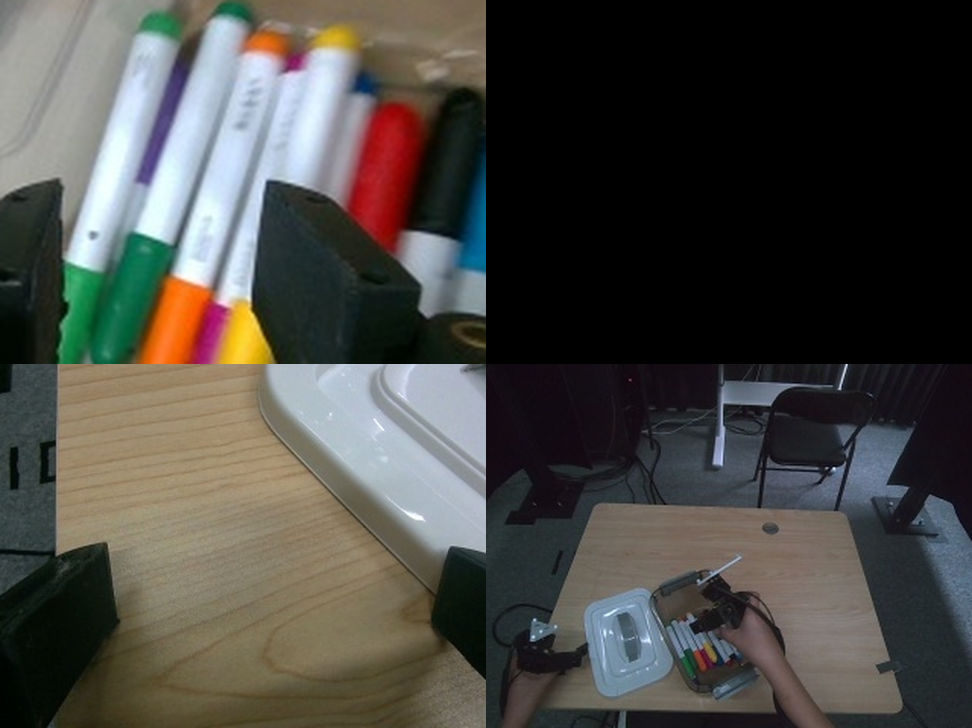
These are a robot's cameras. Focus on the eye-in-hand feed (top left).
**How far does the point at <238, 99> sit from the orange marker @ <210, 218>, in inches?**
I'd say 1.6 inches.

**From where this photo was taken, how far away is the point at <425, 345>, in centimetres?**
Depth: 7.6 centimetres.

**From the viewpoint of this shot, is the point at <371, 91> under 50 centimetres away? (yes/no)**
yes

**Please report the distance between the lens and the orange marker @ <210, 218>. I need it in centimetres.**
Around 20.5 centimetres.

